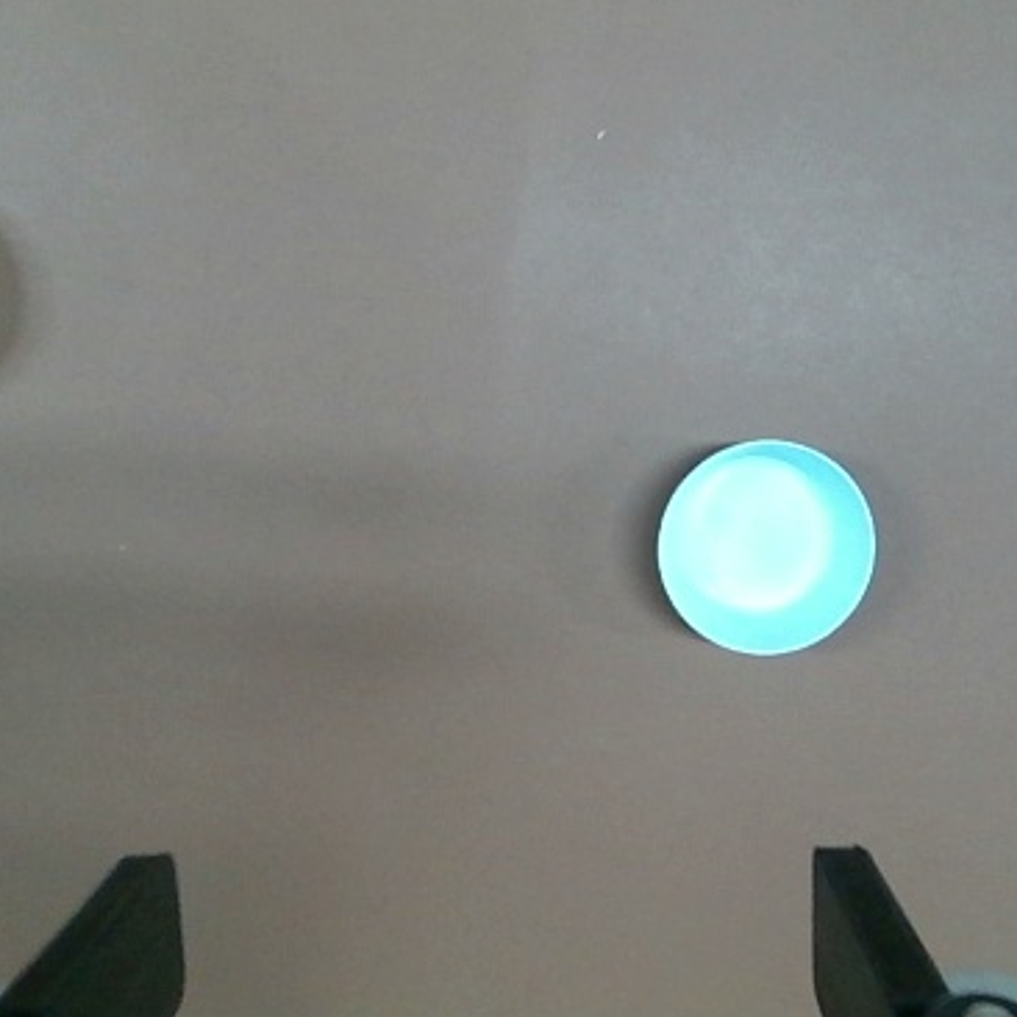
At what distance from the camera does the blue bowl at <768, 529> appear, in centimeters? Round it.
Somewhere near 63cm.
From this photo, how wide is the blue bowl at <768, 529>, in centimeters? Round it.
My estimate is 12cm.
